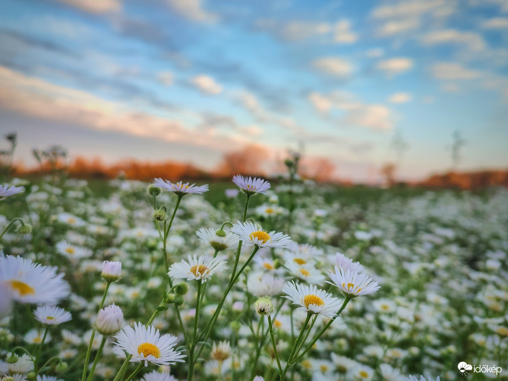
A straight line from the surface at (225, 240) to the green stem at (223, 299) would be 2.7cm long.
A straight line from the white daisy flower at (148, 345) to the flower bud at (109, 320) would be 1.8cm long.
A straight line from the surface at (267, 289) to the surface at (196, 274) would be 3.7cm long.
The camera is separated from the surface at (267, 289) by 13.8cm.
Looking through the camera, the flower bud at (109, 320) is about 9.0cm away.
